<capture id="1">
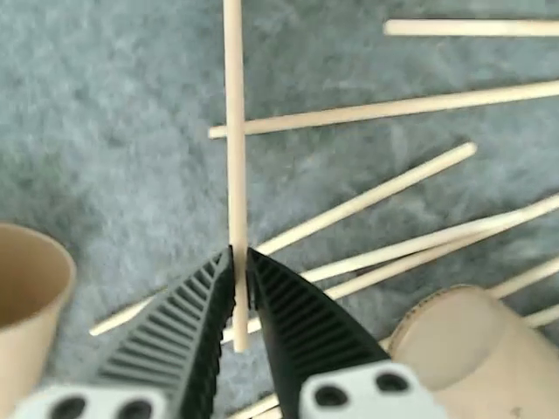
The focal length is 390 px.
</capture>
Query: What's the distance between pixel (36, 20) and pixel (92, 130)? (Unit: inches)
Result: Around 1.9 inches.
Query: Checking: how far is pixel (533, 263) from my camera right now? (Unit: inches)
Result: Around 7.3 inches.
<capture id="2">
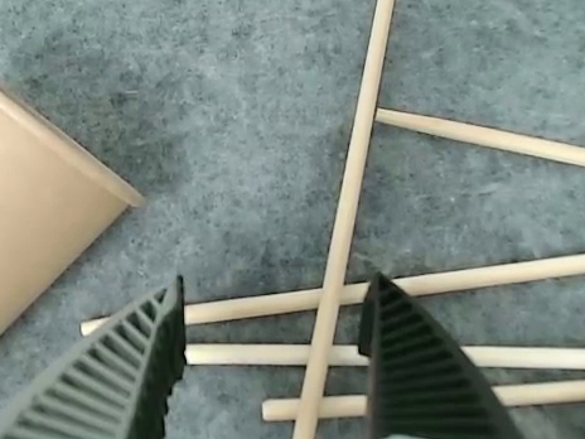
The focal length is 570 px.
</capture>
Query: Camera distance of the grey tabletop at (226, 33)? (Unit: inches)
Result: Around 7.7 inches.
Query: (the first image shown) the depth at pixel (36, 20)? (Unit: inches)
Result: Around 6.4 inches.
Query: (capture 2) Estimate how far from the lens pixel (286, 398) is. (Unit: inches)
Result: Around 6.7 inches.
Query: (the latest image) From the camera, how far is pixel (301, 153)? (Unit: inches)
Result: Around 7.4 inches.
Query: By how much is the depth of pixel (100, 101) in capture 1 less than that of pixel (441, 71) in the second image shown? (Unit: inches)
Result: 1.0 inches.
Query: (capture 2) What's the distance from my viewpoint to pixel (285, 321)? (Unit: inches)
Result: Around 6.9 inches.
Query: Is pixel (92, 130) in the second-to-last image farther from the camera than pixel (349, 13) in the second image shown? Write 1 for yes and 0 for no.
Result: 0
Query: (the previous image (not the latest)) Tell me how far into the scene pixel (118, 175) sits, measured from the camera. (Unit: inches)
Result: Around 7.0 inches.
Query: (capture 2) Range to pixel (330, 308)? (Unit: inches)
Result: Around 6.8 inches.
